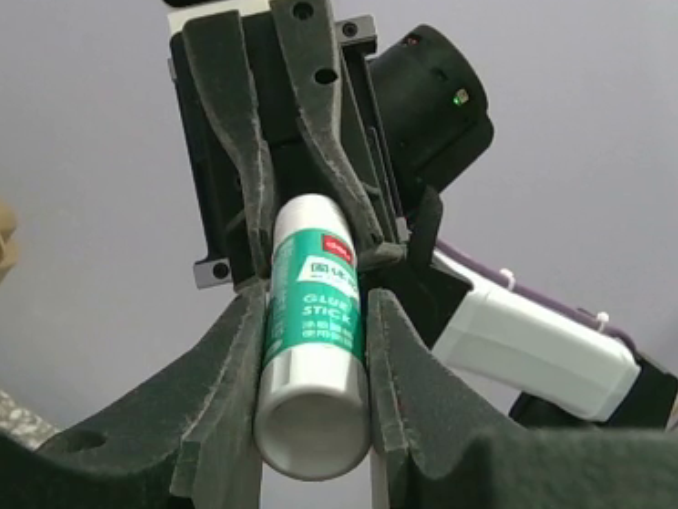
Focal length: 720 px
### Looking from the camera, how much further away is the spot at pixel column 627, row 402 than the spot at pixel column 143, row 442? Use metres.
0.411 metres

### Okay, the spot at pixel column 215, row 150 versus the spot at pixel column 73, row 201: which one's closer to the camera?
the spot at pixel column 215, row 150

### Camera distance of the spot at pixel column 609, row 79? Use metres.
0.777 metres

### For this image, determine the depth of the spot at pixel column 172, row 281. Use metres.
0.820 metres

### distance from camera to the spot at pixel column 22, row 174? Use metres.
0.793 metres

